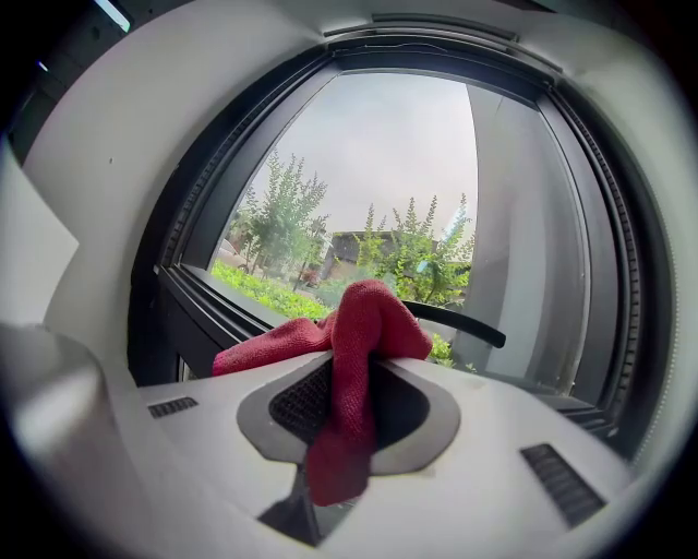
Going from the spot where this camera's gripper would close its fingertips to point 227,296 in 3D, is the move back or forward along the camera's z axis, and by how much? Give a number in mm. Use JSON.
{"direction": "forward", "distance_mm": 63}

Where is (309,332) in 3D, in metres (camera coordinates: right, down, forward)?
(-0.031, 0.041, 0.111)

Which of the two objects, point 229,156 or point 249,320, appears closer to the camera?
point 249,320

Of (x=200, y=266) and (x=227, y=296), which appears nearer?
(x=227, y=296)

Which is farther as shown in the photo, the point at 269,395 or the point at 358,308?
the point at 358,308

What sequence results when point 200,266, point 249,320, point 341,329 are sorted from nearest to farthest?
point 341,329
point 249,320
point 200,266

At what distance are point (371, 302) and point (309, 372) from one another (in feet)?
0.17

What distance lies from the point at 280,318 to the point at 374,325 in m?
0.12

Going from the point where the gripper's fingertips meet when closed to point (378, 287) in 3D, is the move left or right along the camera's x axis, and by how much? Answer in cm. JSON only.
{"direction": "right", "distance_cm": 2.4}

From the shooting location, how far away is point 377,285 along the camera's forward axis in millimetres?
104

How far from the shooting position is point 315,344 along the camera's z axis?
10.2 centimetres

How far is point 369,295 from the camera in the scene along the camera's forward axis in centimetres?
10.0

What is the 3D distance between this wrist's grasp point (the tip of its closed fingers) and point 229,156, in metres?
0.36

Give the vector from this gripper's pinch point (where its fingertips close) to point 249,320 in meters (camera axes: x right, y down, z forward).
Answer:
(-0.091, -0.009, 0.033)

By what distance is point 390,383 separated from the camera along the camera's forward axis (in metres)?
0.07

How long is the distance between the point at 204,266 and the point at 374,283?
12.73 inches

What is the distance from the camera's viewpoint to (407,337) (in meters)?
0.10

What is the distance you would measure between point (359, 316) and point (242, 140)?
0.38m

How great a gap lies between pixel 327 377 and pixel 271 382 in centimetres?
3.6

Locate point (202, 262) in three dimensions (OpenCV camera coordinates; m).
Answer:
(-0.275, -0.021, 0.240)

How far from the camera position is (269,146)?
0.949ft

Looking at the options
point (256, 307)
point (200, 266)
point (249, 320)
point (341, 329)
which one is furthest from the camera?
point (200, 266)

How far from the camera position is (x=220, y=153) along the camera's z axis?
0.20 metres

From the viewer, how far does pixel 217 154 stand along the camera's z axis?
200 mm

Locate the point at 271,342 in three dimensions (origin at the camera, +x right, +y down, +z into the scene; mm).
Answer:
(-55, 46, 100)

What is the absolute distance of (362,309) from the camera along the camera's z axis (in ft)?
0.32

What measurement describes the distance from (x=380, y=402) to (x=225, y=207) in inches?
14.52
